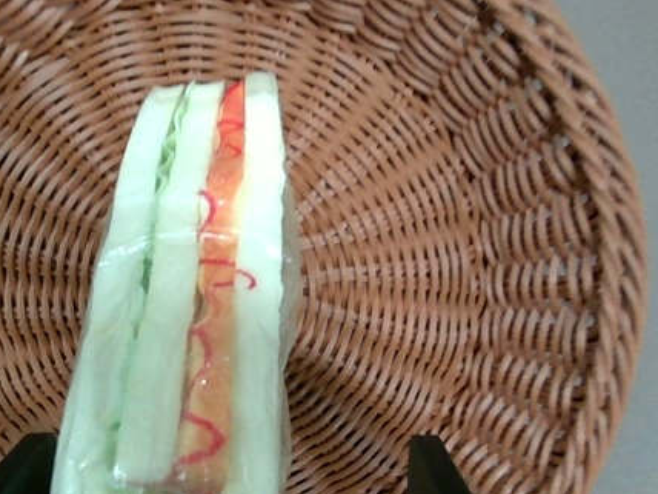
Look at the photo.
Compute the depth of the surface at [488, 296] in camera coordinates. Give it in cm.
24.1 cm
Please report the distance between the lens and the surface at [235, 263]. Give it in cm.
15.0 cm
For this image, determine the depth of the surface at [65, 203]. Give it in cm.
22.2 cm
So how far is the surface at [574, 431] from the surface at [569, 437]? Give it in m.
0.003 m
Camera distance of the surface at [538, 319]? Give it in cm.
22.3 cm
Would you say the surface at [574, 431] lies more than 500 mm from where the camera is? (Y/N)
N
